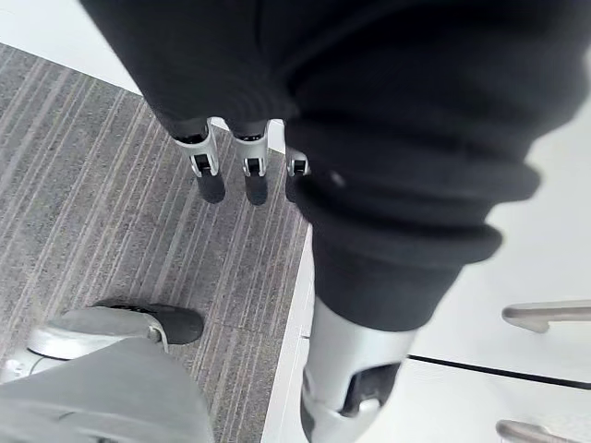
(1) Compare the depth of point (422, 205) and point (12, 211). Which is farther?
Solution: Depth comparison of point (422, 205) and point (12, 211): the farther is point (12, 211).
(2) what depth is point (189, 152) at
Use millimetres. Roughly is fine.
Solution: In camera coordinates, point (189, 152) has a depth of 143 mm.
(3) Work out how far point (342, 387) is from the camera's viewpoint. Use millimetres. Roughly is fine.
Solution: From the viewpoint of this photo, point (342, 387) is 67 mm away.
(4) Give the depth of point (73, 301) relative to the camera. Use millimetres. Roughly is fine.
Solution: The distance between the lens and point (73, 301) is 479 mm.
